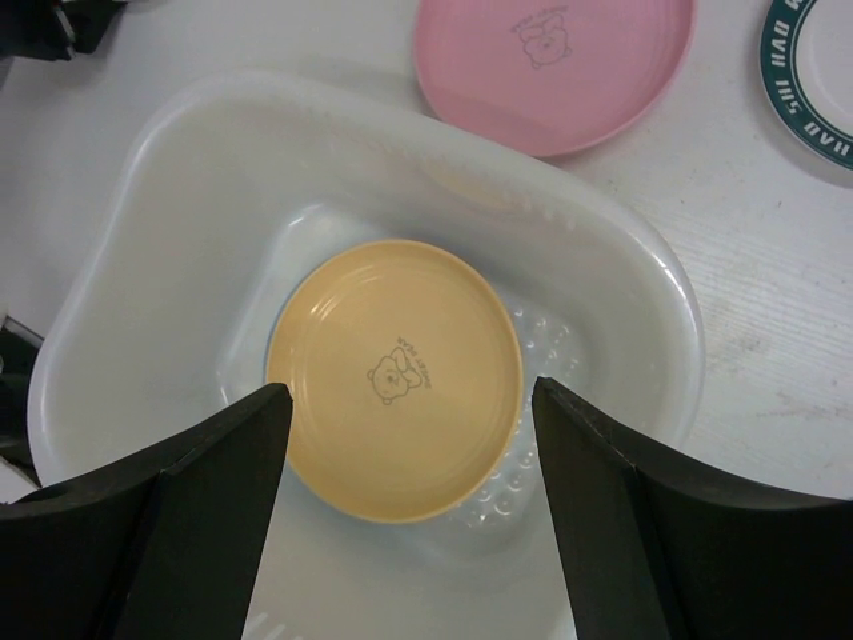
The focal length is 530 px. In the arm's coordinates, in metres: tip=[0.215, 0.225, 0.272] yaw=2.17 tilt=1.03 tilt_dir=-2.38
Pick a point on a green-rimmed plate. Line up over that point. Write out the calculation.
Green-rimmed plate: at (807, 39)
Where the gripper would land: (507, 393)
Offset right in the picture ≈ 0.204 m
Offset up in the picture ≈ 0.229 m
Picture right, in the arm's axes = (cos(yaw), sin(yaw)) = (cos(2.17), sin(2.17)) = (-0.564, 0.826)
Picture up, in the arm's axes = (-sin(yaw), cos(yaw)) = (-0.826, -0.564)
Move = offset right × picture right + offset up × picture up = 0.204 × (-0.564, 0.826) + 0.229 × (-0.826, -0.564) = (-0.304, 0.039) m
Goal = tip + move = (0.215, 0.225) + (-0.304, 0.039) = (-0.089, 0.264) m
Length of the move = √((-0.304)² + 0.039²) = 0.306 m
Lined up already (within 0.02 m)? 0.306 ≥ 0.02, so no
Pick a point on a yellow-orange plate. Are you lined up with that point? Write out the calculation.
Yellow-orange plate: at (395, 354)
Where the gripper would land: (507, 393)
Offset right in the picture ≈ -0.085 m
Offset up in the picture ≈ 0.030 m
Picture right, in the arm's axes = (cos(yaw), sin(yaw)) = (cos(2.17), sin(2.17)) = (-0.564, 0.826)
Picture up, in the arm's axes = (-sin(yaw), cos(yaw)) = (-0.826, -0.564)
Move = offset right × picture right + offset up × picture up = -0.085 × (-0.564, 0.826) + 0.030 × (-0.826, -0.564) = (0.023, -0.087) m
Goal = tip + move = (0.215, 0.225) + (0.023, -0.087) = (0.238, 0.138) m
Length of the move = √(0.023² + (-0.087)²) = 0.090 m
Lined up (within 0.02 m)? 0.090 ≥ 0.02, so no
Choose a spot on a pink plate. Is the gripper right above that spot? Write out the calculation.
Pink plate: at (543, 76)
Where the gripper would land: (507, 393)
Offset right in the picture ≈ 0.033 m
Offset up in the picture ≈ 0.234 m
Picture right, in the arm's axes = (cos(yaw), sin(yaw)) = (cos(2.17), sin(2.17)) = (-0.564, 0.826)
Picture up, in the arm's axes = (-sin(yaw), cos(yaw)) = (-0.826, -0.564)
Move = offset right × picture right + offset up × picture up = 0.033 × (-0.564, 0.826) + 0.234 × (-0.826, -0.564) = (-0.212, -0.105) m
Goal = tip + move = (0.215, 0.225) + (-0.212, -0.105) = (0.003, 0.120) m
Length of the move = √((-0.212)² + (-0.105)²) = 0.237 m
Lined up (within 0.02 m)? 0.237 ≥ 0.02, so no
